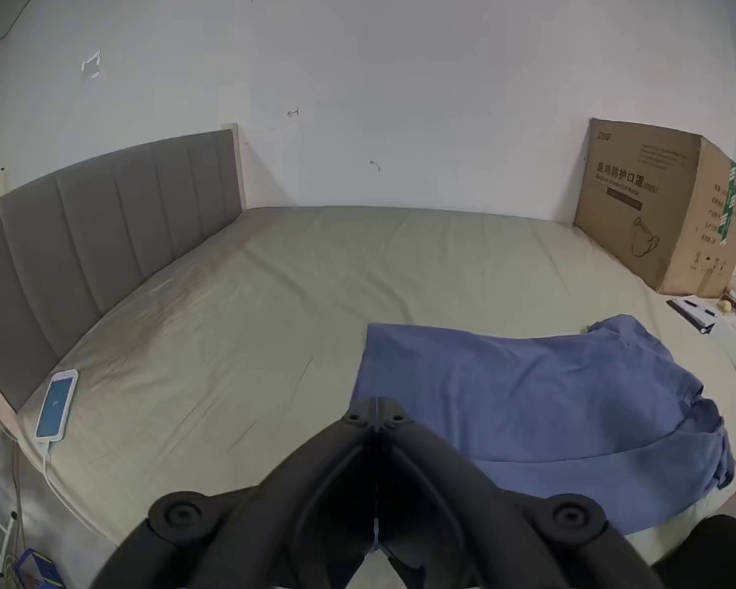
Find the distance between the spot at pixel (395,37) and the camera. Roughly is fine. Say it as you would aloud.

twenty-nine inches

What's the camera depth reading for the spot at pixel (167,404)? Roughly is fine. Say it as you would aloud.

thirteen inches

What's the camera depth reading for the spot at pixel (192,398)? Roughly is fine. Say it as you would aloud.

thirteen inches

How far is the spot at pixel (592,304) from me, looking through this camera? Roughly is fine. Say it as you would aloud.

twenty inches

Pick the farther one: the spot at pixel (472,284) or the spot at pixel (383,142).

the spot at pixel (383,142)

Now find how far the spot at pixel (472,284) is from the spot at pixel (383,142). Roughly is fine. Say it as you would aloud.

twenty-eight inches

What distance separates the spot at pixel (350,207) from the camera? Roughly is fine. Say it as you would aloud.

forty-three inches

